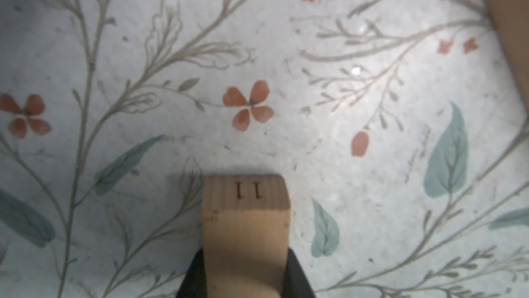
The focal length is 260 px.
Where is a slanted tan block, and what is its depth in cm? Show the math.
Position in the image: (246, 205)
Opposite edges: (204, 261), (286, 261)
Span in pixels = 286 - 204 = 82 px
True span: about 2.4 cm
Distance = focal length * true span / span in pixels = 260 * 2.4 / 82 = 7.6 cm
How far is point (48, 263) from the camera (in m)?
0.09
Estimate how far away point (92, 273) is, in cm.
9.5
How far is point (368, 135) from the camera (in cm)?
7.6
